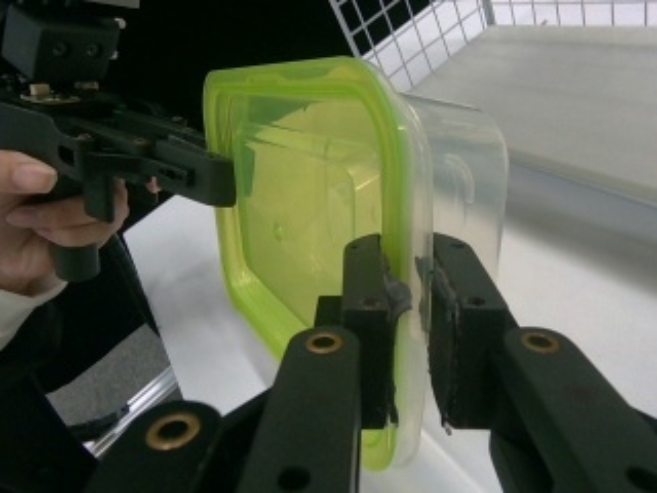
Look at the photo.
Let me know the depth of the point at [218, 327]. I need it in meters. 0.332
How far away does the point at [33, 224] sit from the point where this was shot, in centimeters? 25.7
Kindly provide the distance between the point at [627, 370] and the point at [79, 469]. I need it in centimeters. 54.2
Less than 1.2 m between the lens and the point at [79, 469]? Yes.
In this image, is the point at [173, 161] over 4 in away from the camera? Yes.
